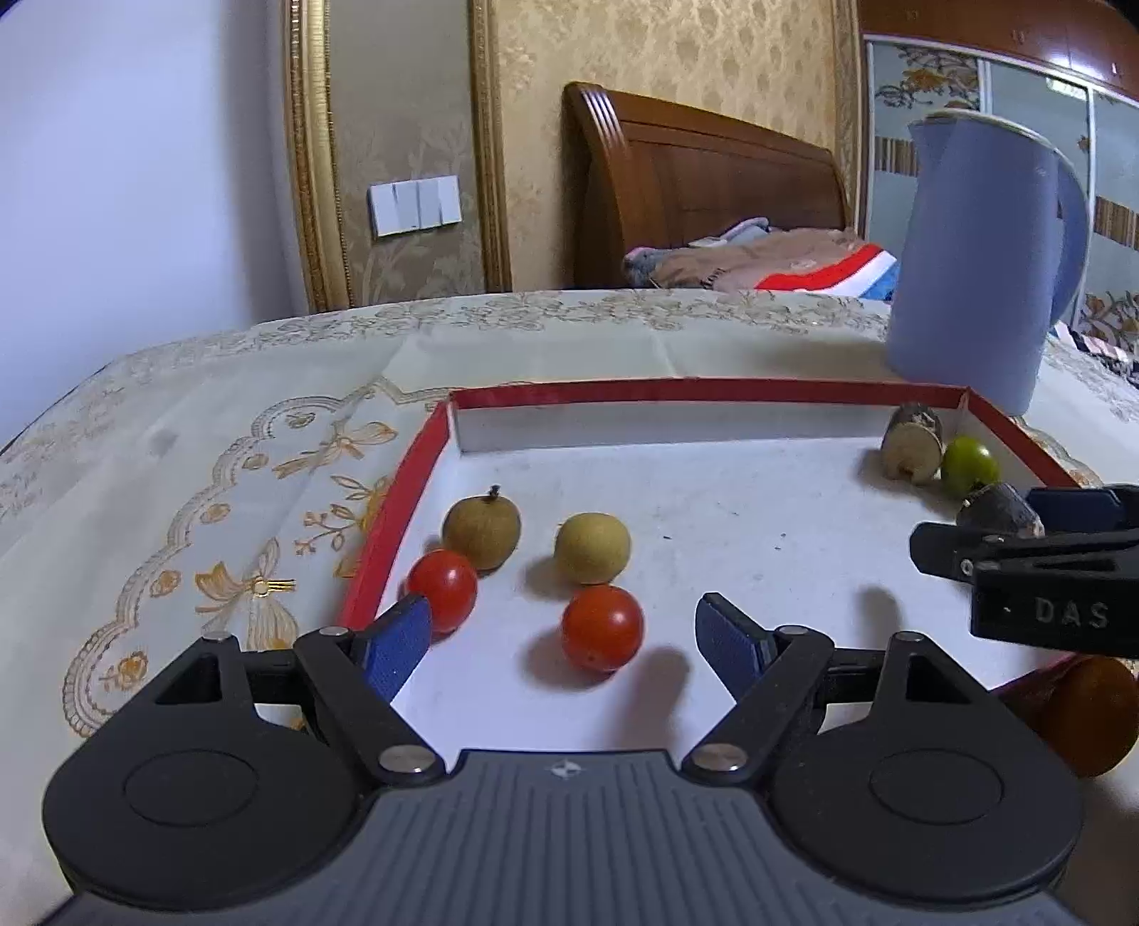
the depth move for the cream gold-embroidered cloth at (207, 484) to reach the red cherry tomato at (603, 622), relative to the camera, is closer
Pushing the red-rimmed white tray at (749, 490) to the red cherry tomato at (603, 622) moves it, in depth from the camera, closer
Horizontal move in the image needed to bring the red-rimmed white tray at (749, 490) to the cream gold-embroidered cloth at (207, 484): left.
